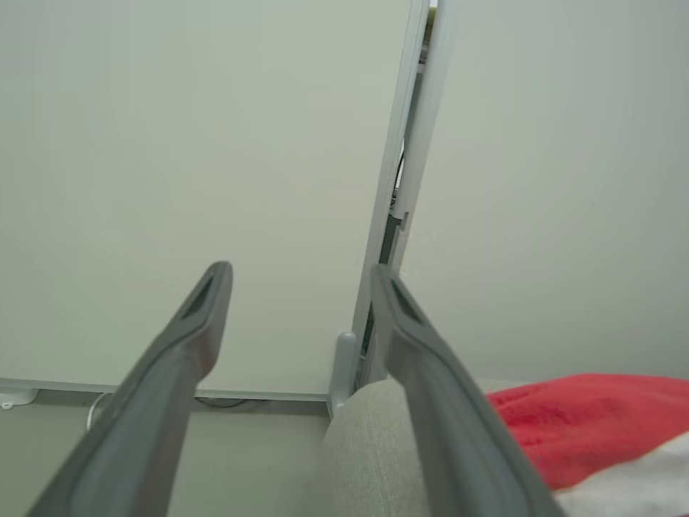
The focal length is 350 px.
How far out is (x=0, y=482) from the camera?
514 mm

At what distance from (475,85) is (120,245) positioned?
66.7cm

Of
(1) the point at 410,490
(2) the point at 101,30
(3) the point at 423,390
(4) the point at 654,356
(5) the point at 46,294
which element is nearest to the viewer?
(3) the point at 423,390

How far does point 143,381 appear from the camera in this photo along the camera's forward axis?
0.063 meters

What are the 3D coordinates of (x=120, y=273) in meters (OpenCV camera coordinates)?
(-0.411, 0.027, 0.597)

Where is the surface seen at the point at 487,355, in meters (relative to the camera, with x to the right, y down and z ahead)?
(0.313, 0.213, 0.808)

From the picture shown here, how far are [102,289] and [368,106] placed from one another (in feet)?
1.897

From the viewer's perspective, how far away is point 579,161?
670mm

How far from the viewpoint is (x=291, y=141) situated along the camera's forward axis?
578mm

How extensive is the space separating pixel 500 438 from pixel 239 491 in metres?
0.700

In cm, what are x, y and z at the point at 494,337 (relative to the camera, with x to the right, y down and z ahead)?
(31.9, 16.9, 79.0)

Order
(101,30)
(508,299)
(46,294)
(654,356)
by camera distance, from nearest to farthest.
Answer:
(101,30), (46,294), (508,299), (654,356)

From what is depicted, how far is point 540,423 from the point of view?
0.755 feet

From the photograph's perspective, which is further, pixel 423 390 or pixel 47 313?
pixel 47 313

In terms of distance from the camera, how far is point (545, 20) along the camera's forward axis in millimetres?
573

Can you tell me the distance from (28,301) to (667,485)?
0.852 m

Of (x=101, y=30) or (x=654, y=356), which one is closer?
(x=101, y=30)

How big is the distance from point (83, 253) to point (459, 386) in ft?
2.294

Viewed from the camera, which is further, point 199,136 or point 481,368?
point 481,368

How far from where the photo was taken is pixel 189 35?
19.49 inches

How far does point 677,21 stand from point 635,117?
0.162 metres

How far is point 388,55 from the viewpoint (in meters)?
0.558

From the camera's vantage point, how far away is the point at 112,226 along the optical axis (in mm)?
567
